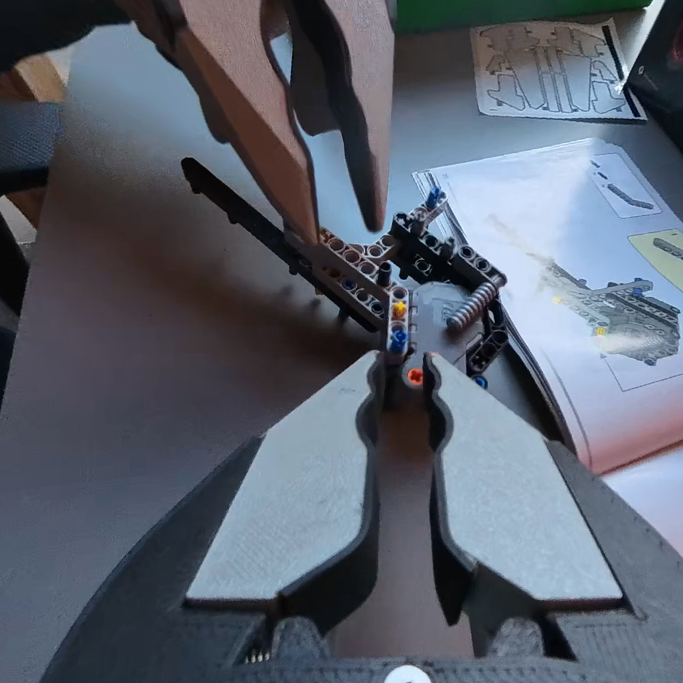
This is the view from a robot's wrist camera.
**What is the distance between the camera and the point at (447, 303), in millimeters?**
169 mm.

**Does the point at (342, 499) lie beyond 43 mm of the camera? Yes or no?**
Yes.

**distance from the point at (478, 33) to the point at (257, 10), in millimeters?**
265 mm.

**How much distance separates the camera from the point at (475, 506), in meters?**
0.073 m.

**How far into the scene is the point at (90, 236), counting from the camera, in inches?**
9.7 in.

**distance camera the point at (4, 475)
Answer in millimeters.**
181 mm.

